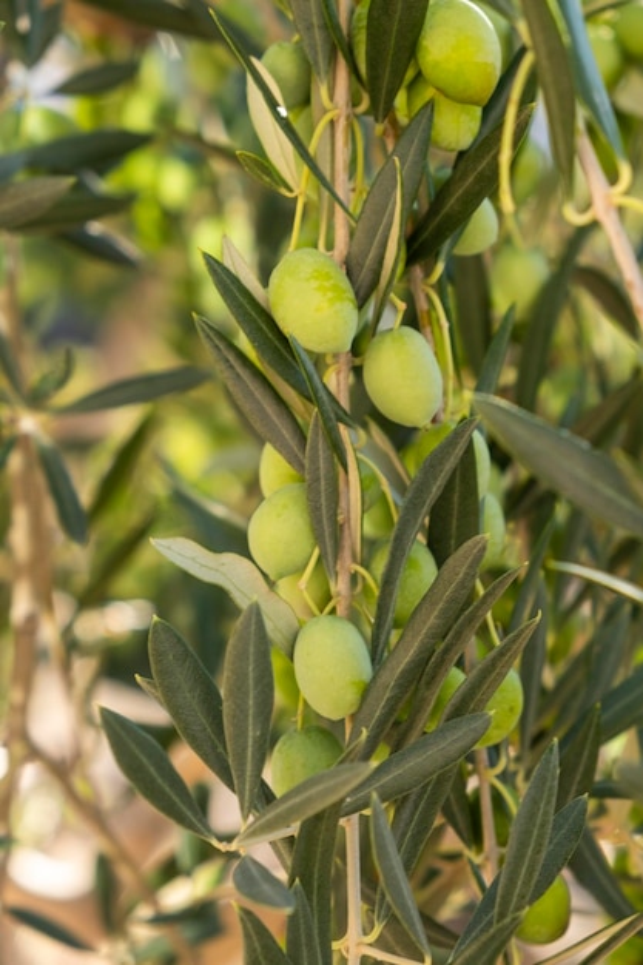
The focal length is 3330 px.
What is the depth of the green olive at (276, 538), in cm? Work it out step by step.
Edges: (281, 487), (281, 578)
Physical size ≈ 2.1 cm
Size in the image = 578 − 487 = 91 px
Depth = focal length × physical size ÷ size in the image = 3330 × 2.1 ÷ 91 = 76.8 cm
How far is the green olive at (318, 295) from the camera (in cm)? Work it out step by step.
Edges: (315, 248), (315, 354)
Physical size ≈ 2.4 cm
Size in the image = 354 − 248 = 106 px
Depth = focal length × physical size ÷ size in the image = 3330 × 2.4 ÷ 106 = 75.4 cm
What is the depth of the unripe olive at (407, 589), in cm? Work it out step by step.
Edges: (418, 540), (396, 628)
Physical size ≈ 2.1 cm
Size in the image = √((418 − 396)² + (628 − 540)²) = 91 px
Depth = focal length × physical size ÷ size in the image = 3330 × 2.1 ÷ 91 = 76.8 cm
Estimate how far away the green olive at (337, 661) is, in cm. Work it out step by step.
Edges: (332, 615), (332, 721)
Physical size ≈ 2.4 cm
Size in the image = 721 − 615 = 106 px
Depth = focal length × physical size ÷ size in the image = 3330 × 2.4 ÷ 106 = 75.4 cm
